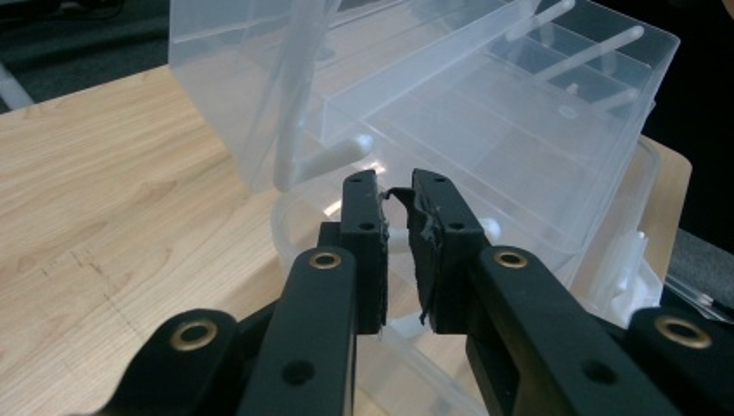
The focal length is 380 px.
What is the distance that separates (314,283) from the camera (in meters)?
0.070

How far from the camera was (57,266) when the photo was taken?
0.281m

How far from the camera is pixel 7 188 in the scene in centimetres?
31.8

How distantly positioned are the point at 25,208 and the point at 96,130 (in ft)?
0.347

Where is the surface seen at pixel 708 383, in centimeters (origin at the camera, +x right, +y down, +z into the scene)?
(4.5, 2.3, 5.0)

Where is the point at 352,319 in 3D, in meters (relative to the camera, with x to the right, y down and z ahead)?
(-0.002, 0.018, 0.062)

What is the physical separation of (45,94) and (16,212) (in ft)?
4.613

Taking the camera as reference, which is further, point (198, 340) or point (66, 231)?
point (66, 231)

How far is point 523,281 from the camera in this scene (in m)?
0.069

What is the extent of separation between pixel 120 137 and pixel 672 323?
0.444 m

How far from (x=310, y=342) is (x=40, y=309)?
0.303 m

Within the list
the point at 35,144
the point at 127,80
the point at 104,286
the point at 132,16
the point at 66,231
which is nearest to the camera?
the point at 104,286

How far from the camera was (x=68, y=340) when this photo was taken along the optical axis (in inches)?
9.85

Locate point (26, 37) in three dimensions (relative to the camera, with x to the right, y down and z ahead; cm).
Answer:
(-138.7, -69.7, 152.4)

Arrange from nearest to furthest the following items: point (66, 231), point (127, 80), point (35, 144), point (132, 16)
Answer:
point (66, 231) < point (35, 144) < point (127, 80) < point (132, 16)

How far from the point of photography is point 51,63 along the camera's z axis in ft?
4.742

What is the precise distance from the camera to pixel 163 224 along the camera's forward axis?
0.320m

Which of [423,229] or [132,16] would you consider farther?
[132,16]

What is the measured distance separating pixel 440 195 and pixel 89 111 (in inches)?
17.33

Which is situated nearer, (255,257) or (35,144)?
(255,257)

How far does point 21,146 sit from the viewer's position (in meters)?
0.349

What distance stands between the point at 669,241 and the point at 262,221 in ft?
1.437

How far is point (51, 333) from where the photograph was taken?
0.251 m
